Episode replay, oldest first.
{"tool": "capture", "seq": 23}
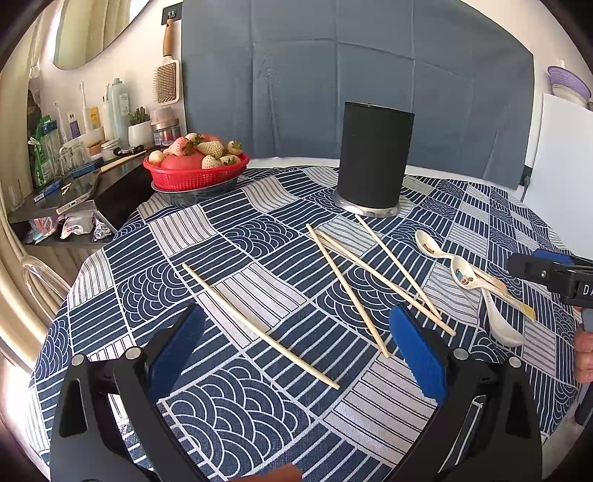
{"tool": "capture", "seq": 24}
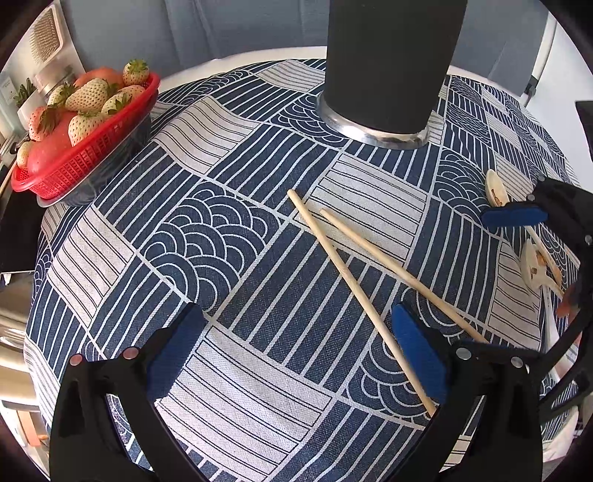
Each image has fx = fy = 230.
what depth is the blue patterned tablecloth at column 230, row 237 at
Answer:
5.3 inches
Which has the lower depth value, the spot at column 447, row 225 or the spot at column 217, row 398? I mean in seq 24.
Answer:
the spot at column 217, row 398
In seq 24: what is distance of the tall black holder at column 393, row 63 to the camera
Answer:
4.3 inches
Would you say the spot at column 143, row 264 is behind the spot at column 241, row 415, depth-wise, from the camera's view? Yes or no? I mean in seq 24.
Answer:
yes
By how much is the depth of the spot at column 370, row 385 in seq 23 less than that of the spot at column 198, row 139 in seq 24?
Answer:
1.5 inches
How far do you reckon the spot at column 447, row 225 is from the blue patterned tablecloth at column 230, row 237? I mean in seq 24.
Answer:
5.8 inches
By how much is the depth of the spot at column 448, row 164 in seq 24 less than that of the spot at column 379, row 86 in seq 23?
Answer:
10.8 inches
